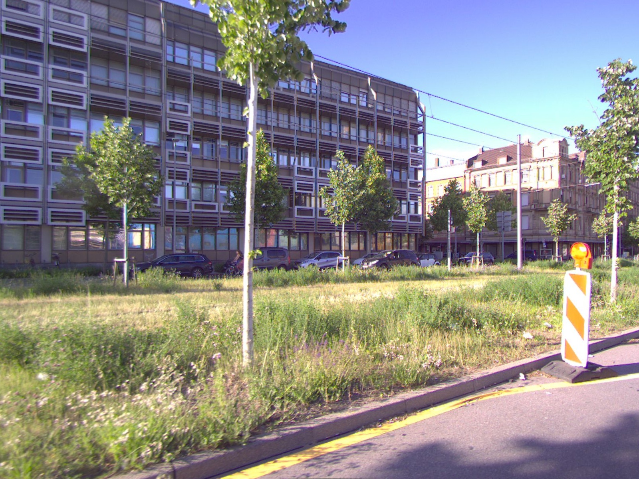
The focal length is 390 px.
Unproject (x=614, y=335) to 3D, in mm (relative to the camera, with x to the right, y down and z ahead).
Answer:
(4769, 1485, 6187)

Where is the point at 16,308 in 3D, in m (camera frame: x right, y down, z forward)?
(-6.07, 1.33, 8.10)

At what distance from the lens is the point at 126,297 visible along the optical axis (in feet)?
33.4

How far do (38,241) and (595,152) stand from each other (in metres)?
32.8

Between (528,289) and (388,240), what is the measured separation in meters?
44.8

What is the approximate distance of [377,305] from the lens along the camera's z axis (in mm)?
6966

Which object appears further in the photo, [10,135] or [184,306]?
[10,135]

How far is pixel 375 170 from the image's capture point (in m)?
34.1

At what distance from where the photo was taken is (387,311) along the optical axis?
7174 mm

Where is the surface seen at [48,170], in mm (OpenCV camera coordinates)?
(-19700, -4839, 29403)

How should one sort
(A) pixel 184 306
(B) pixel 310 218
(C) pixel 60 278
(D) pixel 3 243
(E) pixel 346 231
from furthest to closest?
(E) pixel 346 231
(B) pixel 310 218
(D) pixel 3 243
(C) pixel 60 278
(A) pixel 184 306

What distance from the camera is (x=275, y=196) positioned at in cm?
3069

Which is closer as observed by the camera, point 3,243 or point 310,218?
point 3,243

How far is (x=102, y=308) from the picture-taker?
7971 millimetres

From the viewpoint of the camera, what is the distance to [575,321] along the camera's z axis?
4.68 meters

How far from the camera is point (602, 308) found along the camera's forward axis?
7892 mm

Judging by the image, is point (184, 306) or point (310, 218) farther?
point (310, 218)

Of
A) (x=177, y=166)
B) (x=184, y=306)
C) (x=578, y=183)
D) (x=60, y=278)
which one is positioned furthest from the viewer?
(x=578, y=183)

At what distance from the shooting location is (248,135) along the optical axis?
14.3ft

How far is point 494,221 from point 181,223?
34.6 meters

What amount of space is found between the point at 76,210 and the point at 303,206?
2047 centimetres

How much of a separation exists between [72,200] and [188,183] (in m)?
8.74

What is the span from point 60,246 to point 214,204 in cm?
1202
